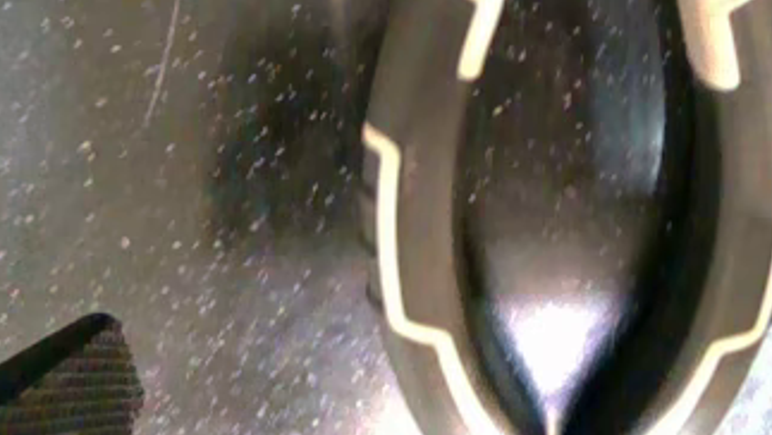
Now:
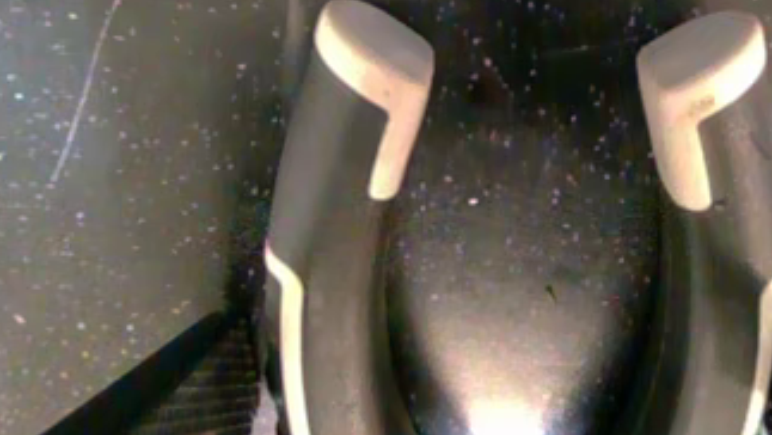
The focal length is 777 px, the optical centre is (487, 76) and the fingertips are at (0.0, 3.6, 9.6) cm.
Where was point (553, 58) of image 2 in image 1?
out of view
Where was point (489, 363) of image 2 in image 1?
[523, 255]
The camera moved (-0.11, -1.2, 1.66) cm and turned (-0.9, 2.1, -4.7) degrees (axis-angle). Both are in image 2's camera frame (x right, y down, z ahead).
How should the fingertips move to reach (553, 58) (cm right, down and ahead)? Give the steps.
In image 1: out of view, so can't triangulate
Depth by eye: about 8.8 cm
Right of the camera = (x - centre x) * depth / focal length = (553 - 487) * 8.8 / 777 = 0.7 cm
Down from the camera = (y - centre y) * depth / focal length = (58 - 76) * 8.8 / 777 = -0.2 cm
From the fingertips = (right, down, depth) - fingertips = (0.7, -0.2, 8.8) - (0.0, 3.6, 9.6) = (0.7, -3.8, -0.8) cm
If I closed now, would that point be between the fingertips? no
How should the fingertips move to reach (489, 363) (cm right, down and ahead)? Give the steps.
In image 1: (523, 255)
Lens distortion: small
With the camera's turn undone = (523, 255) rotated by (0.9, -2.1, 4.7) degrees = (480, 243)
Shift in y = 243 - 363 = -120 px
Pixels from centre = 243 - 76 = 167 px
Depth = (focal length * move down - pixels from centre * move ahead) / shift = (777 * (-1.2) - 167 * 1.66) / (-120) = (-932.4 - 277.22) / (-120) = -1209.62 / (-120) = 10.1 cm
Right of the camera = (x - centre x) * depth / focal length = (489 - 487) * 10.1 / 777 = 0.0 cm
Down from the camera = (y - centre y) * depth / focal length = (363 - 76) * 10.1 / 777 = 3.7 cm
From the fingertips = (right, down, depth) - fingertips = (0.0, 3.7, 10.1) - (0.0, 3.6, 9.6) = (0.0, 0.1, 0.5) cm
If I closed now, would that point be between the fingertips? yes
